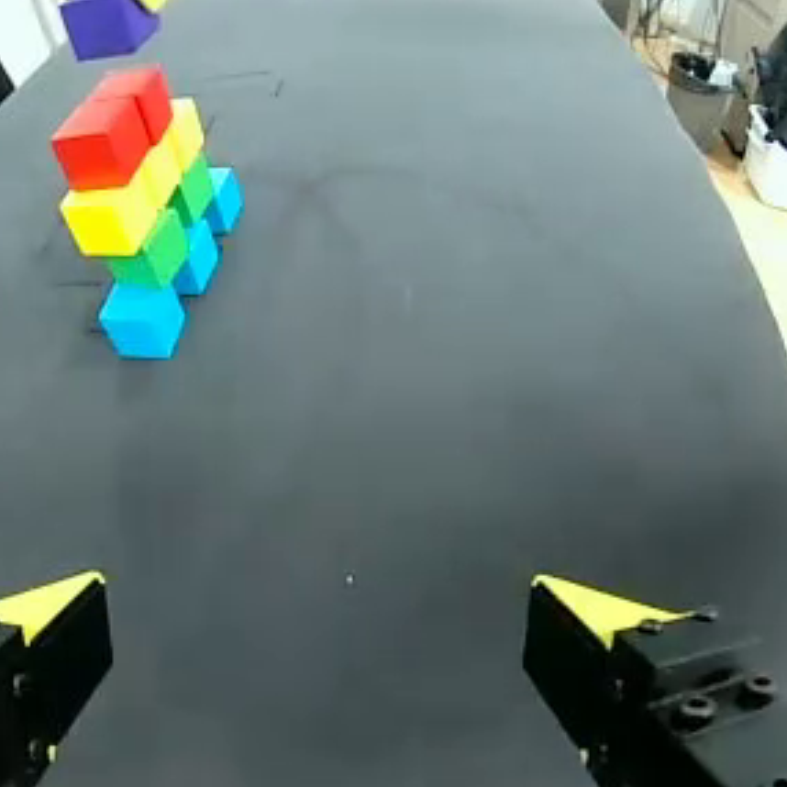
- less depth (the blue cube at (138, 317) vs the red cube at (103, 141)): the red cube
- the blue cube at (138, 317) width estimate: 1.7 inches
